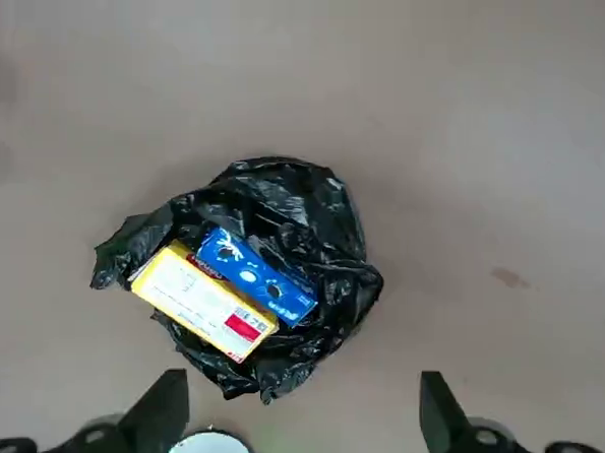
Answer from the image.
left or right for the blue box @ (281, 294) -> I'm going with left.
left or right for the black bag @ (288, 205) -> I'm going with left.
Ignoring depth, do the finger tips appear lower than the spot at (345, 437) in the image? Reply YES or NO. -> NO.
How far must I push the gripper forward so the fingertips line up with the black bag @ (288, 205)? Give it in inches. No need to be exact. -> 13in more.
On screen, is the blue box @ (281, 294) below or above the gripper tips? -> The blue box @ (281, 294) appears above the gripper tips in the image.
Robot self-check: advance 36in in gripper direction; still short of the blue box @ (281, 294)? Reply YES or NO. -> NO.
